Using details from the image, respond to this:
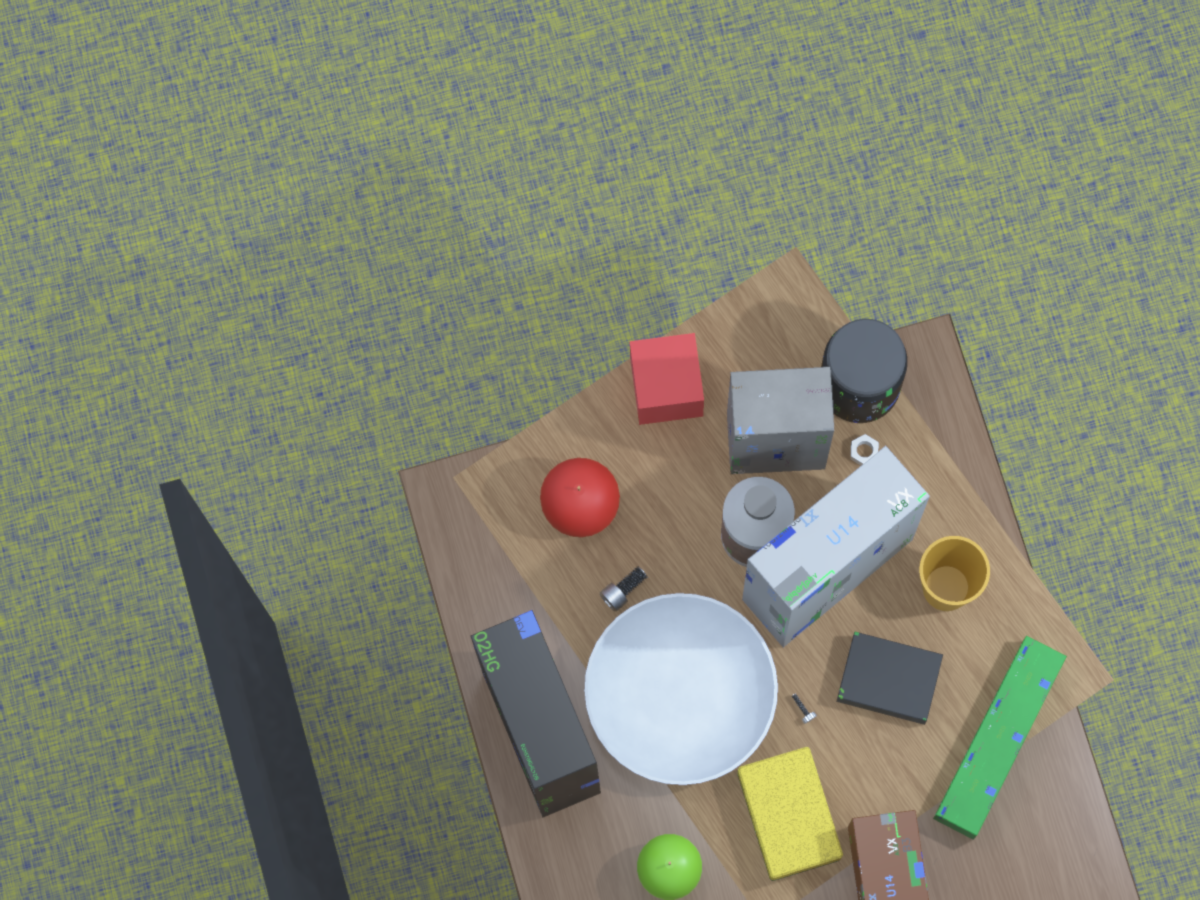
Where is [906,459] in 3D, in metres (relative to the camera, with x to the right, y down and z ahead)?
(0.297, 0.009, 3.208)

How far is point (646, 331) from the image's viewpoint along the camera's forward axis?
152.53 inches

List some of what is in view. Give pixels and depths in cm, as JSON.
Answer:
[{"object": "cup", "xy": [953, 572], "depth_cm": 317.8}]

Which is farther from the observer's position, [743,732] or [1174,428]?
[1174,428]

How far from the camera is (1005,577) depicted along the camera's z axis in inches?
125.21

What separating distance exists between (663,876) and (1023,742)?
36.2 cm

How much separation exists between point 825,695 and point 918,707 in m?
0.09

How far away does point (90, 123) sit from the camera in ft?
12.93

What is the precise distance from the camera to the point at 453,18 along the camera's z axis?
3964mm

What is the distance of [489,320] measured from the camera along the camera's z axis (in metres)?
3.88

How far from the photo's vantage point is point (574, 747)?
2.92 m

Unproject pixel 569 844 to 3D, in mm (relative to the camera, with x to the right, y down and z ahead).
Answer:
(-29, 373, 3131)

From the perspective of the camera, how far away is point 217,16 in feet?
13.02

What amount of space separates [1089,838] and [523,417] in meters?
1.00

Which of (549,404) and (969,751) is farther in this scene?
(549,404)

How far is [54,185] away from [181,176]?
15.1 cm

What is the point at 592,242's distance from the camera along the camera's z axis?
3899 mm
